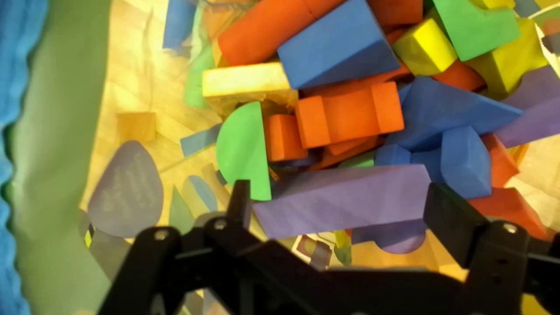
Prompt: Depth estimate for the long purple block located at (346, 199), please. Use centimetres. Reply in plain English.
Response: The estimated depth of the long purple block located at (346, 199) from the camera is 25.7 centimetres.

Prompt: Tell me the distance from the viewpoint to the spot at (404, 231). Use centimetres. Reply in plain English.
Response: The depth of the spot at (404, 231) is 25.3 centimetres.

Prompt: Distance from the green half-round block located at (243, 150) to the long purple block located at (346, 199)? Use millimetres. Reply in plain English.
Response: A string stretched from the long purple block located at (346, 199) to the green half-round block located at (243, 150) would measure 91 millimetres.

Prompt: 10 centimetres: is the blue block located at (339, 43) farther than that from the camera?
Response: yes

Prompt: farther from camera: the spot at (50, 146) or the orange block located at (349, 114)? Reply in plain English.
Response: As for the spot at (50, 146) and the orange block located at (349, 114), the farther away is the spot at (50, 146).

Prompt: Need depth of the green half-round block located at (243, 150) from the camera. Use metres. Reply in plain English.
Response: From the viewpoint of this photo, the green half-round block located at (243, 150) is 0.255 metres away.

